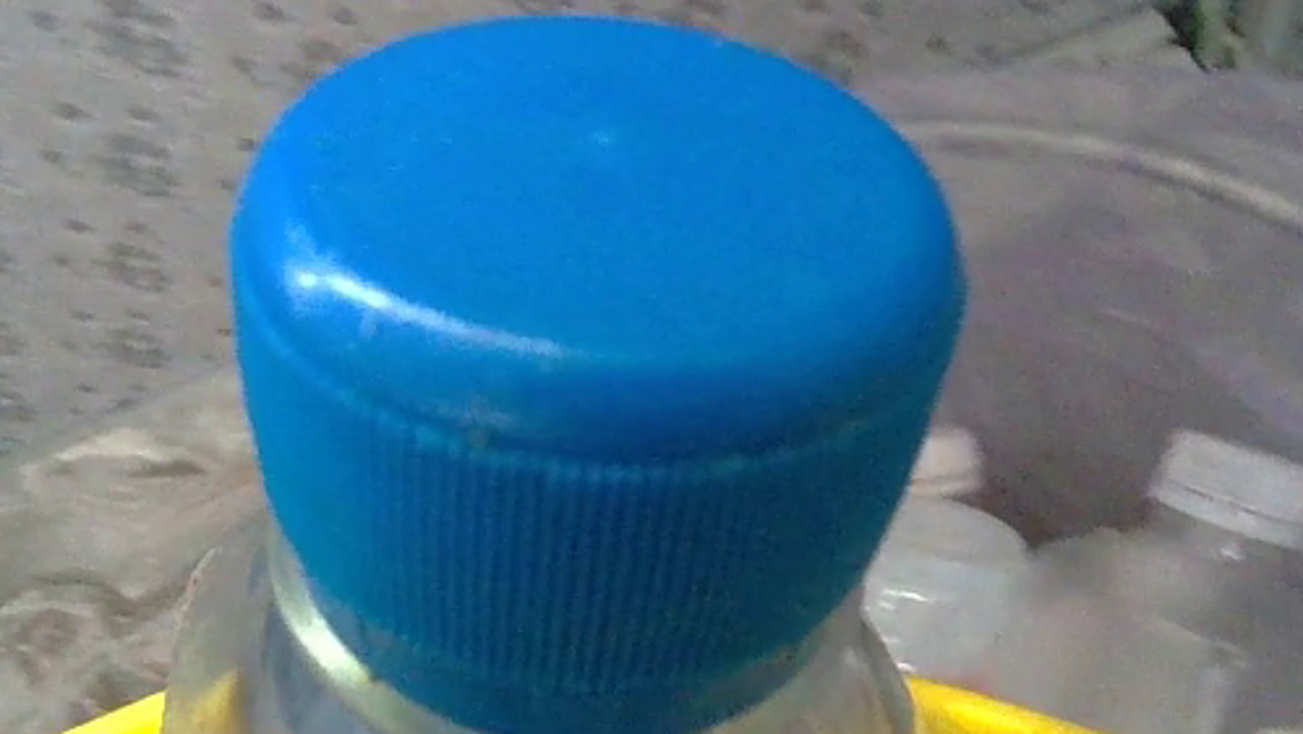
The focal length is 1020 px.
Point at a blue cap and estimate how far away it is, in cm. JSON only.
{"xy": [599, 291], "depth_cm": 5.1}
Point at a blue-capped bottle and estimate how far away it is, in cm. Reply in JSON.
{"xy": [536, 701], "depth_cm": 5.8}
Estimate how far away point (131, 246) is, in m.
0.582
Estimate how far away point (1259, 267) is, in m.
0.185
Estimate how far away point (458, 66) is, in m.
0.065
